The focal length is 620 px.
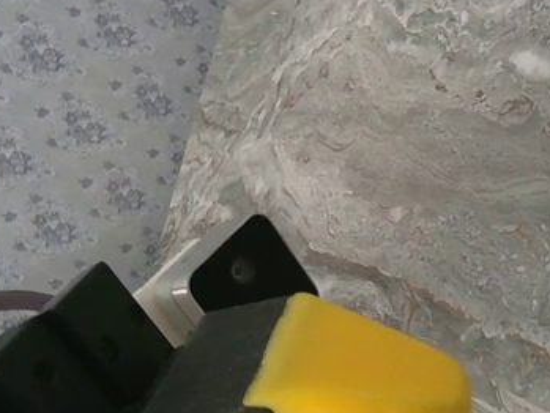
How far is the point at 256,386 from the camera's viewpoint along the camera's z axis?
0.343 ft

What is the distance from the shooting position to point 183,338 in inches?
7.52

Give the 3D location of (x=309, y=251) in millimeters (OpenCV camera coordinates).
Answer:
(25, 33, 440)

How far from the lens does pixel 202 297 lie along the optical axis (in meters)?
0.18

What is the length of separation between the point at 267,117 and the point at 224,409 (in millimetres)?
465

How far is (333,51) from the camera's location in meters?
0.49

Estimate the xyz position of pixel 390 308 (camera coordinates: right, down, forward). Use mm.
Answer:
(68, 60, 356)

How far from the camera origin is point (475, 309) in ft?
1.00

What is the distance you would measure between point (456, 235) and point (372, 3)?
0.22 meters

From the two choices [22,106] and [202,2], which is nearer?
[22,106]

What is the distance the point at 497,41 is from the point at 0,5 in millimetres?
523

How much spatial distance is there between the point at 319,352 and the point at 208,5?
726 mm

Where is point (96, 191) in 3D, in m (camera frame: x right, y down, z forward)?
(-0.200, -0.016, 0.708)

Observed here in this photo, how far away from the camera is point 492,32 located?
1.163ft

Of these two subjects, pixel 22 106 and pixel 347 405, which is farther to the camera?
pixel 22 106

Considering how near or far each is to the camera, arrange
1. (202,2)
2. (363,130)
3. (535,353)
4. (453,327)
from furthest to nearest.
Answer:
1. (202,2)
2. (363,130)
3. (453,327)
4. (535,353)

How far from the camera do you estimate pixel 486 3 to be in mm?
366

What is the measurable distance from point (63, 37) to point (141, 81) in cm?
9.4

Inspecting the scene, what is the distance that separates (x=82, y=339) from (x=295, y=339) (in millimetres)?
58

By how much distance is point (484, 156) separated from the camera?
13.06 inches

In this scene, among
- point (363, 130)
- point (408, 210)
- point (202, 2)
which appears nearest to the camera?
point (408, 210)

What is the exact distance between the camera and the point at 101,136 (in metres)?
0.71

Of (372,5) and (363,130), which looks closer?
(363,130)
